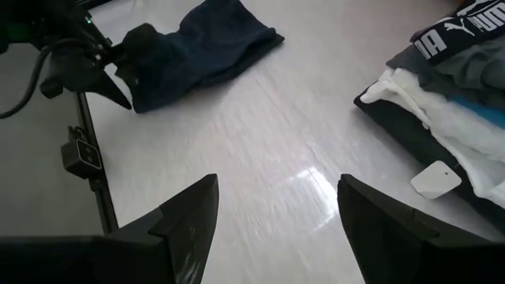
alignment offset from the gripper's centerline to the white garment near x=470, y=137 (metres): 0.220 to the right, then 0.034 down
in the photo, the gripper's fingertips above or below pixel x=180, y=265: above
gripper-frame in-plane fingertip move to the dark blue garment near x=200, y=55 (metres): 0.114 to the left, then 0.042 up
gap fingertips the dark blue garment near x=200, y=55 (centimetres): 43.0
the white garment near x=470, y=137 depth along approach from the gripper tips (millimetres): 160
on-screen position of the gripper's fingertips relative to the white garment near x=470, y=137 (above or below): below
